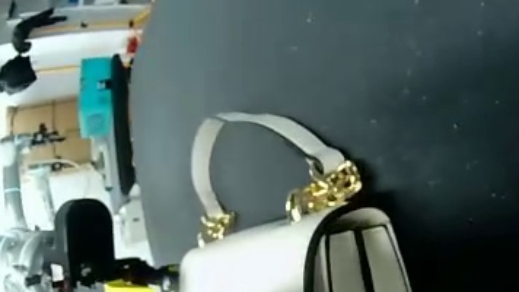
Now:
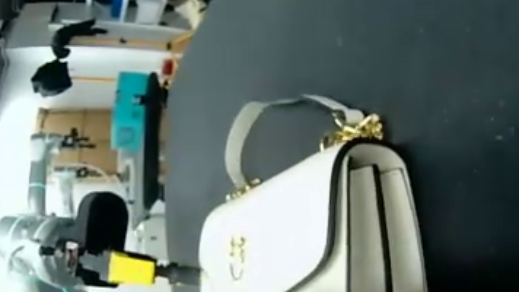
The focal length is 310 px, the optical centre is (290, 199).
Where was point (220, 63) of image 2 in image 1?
[179, 45]
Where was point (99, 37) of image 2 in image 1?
[59, 24]
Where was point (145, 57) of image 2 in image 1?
[107, 38]
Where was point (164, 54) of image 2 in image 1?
[126, 33]
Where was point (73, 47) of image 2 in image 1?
[34, 39]
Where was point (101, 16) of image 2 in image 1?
[59, 4]
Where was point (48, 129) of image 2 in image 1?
[18, 128]
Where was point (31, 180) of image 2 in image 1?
[5, 186]
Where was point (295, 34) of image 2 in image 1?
[258, 10]
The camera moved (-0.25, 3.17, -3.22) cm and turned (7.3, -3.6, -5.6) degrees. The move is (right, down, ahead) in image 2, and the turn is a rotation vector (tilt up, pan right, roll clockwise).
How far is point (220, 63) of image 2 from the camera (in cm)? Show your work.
Same point in image 1: (179, 45)
Lens distortion: too large to triangulate
Depth ~ 40.9 cm
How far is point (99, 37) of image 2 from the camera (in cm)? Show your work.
Same point in image 1: (59, 24)
Lens distortion: too large to triangulate
Depth ~ 260.3 cm
